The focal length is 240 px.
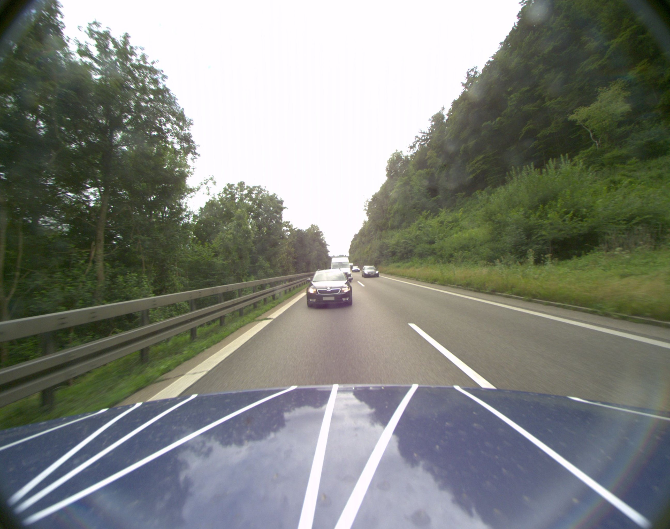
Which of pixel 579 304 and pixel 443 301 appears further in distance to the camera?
pixel 443 301

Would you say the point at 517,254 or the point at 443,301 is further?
the point at 517,254

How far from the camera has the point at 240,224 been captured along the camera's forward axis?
20288mm

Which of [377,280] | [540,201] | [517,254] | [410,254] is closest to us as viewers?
[517,254]

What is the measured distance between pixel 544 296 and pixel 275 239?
2557 centimetres

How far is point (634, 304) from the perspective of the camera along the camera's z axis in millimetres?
5785

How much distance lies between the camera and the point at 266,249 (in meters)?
29.4

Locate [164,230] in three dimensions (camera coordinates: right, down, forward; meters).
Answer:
(-8.94, -1.92, 12.20)

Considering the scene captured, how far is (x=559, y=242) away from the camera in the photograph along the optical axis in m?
13.8

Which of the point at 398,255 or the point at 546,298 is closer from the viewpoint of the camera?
the point at 546,298

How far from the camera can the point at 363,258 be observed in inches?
2899

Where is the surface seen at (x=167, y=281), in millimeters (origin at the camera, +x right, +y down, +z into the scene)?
(-7683, 661, 10684)

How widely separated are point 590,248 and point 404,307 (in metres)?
12.9

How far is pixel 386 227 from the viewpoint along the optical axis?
65.3 meters

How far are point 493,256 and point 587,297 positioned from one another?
12.2m

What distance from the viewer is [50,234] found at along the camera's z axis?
29.9ft

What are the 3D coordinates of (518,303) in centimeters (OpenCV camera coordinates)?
(694, 138, 895)

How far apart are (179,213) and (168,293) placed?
429cm

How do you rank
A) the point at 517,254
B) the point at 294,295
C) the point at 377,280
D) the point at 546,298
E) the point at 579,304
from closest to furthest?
the point at 579,304
the point at 546,298
the point at 294,295
the point at 517,254
the point at 377,280

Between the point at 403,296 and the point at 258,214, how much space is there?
69.5 feet

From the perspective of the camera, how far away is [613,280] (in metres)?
8.45

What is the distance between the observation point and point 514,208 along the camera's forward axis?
19800mm

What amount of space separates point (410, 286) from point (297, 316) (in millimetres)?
11647
